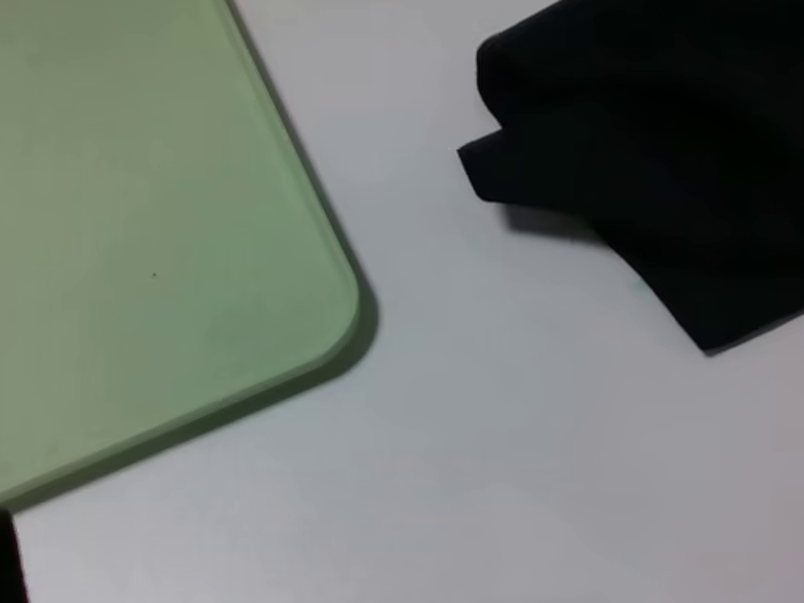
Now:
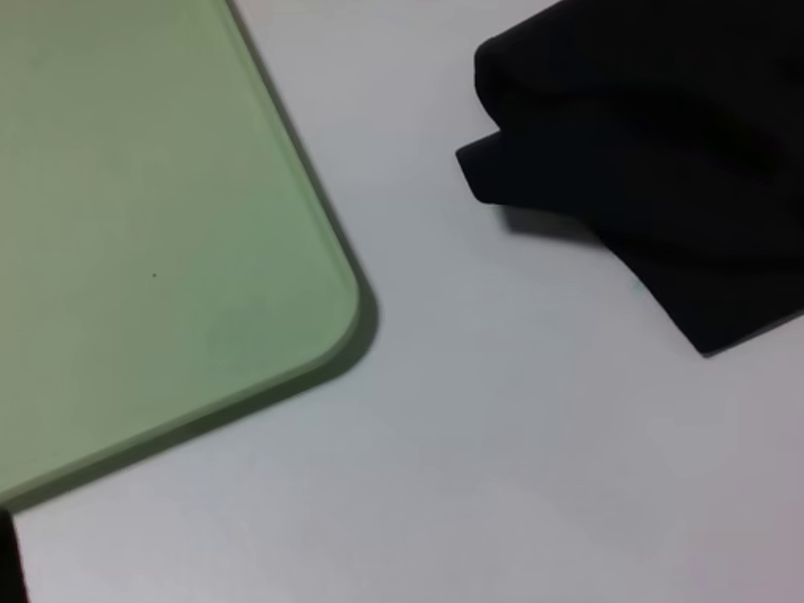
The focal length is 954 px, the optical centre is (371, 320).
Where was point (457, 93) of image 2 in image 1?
[457, 93]
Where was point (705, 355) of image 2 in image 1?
[708, 353]
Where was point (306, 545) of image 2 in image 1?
[305, 546]
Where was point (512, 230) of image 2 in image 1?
[513, 229]
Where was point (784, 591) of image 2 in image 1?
[786, 592]
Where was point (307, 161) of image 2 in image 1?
[307, 160]
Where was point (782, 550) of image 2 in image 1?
[785, 551]
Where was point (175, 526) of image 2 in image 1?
[174, 526]
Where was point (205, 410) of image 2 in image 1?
[204, 410]
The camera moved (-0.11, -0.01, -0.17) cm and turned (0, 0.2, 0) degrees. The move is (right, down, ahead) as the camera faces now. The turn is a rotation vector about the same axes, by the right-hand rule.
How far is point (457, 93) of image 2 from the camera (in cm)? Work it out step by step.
Same point in image 1: (457, 93)
Lens distortion: small
Corrected for the turn = (457, 93) rotated by (0, -0.2, 0) degrees = (454, 93)
Disparity in x = 454 − 457 = -3 px, too small to triangulate
Estimated depth ≈ 47.3 cm
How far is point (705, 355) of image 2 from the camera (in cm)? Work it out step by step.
Same point in image 1: (708, 353)
Lens distortion: small
Corrected for the turn = (708, 353) rotated by (0, -0.2, 0) degrees = (704, 353)
Disparity in y = 353 − 355 = -2 px, too small to triangulate
Estimated depth ≈ 37.9 cm
